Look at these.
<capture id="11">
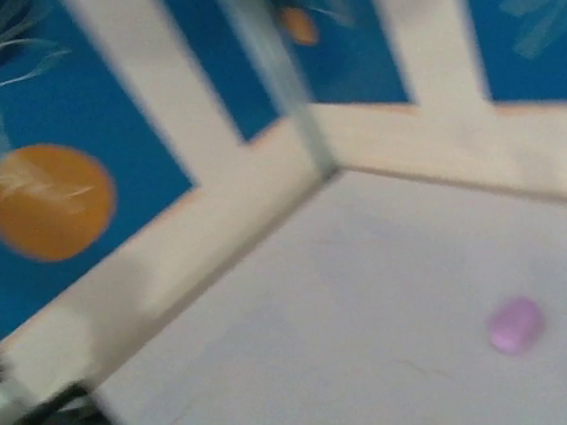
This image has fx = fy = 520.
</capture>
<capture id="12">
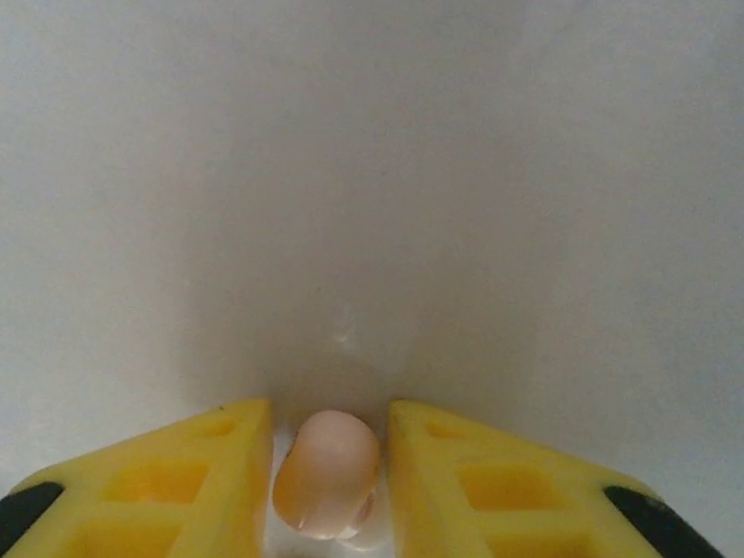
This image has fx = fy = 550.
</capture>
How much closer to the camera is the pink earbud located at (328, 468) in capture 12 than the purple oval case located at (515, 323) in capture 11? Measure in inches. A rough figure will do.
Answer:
17
